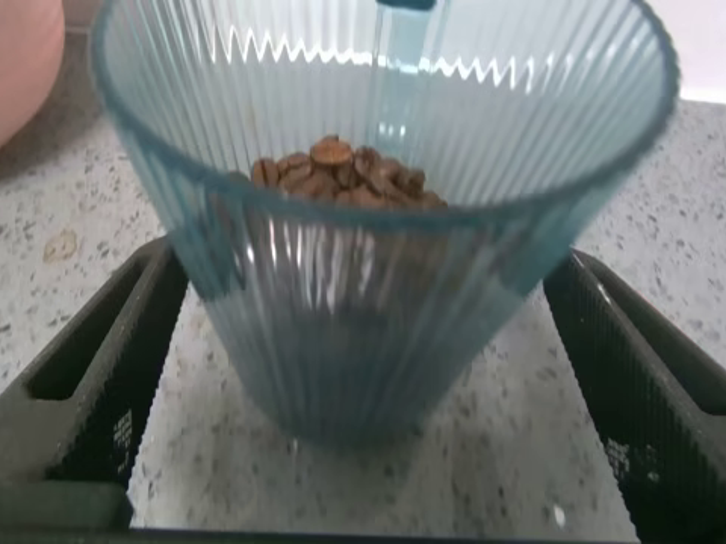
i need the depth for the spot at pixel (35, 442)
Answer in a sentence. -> The camera is separated from the spot at pixel (35, 442) by 6.5 centimeters.
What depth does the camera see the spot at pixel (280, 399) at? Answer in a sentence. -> Looking through the camera, the spot at pixel (280, 399) is about 11.9 centimeters away.
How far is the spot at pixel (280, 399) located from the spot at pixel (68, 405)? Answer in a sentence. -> The distance separating the spot at pixel (280, 399) and the spot at pixel (68, 405) is roughly 5.5 centimeters.
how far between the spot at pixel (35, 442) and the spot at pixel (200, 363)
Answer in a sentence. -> From the spot at pixel (35, 442) to the spot at pixel (200, 363) it is 8.6 centimeters.
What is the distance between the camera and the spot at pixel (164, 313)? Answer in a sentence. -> The estimated depth of the spot at pixel (164, 313) from the camera is 10.5 centimeters.
